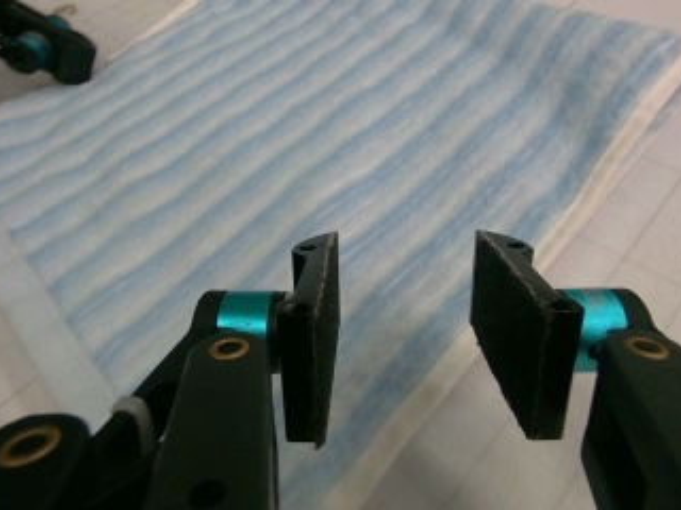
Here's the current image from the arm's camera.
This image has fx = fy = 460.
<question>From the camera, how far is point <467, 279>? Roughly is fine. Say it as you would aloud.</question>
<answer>one hundred forty-six millimetres</answer>
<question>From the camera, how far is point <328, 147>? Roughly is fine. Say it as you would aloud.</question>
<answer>one hundred ninety-four millimetres</answer>
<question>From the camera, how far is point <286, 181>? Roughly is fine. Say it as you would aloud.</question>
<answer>one hundred eighty-four millimetres</answer>
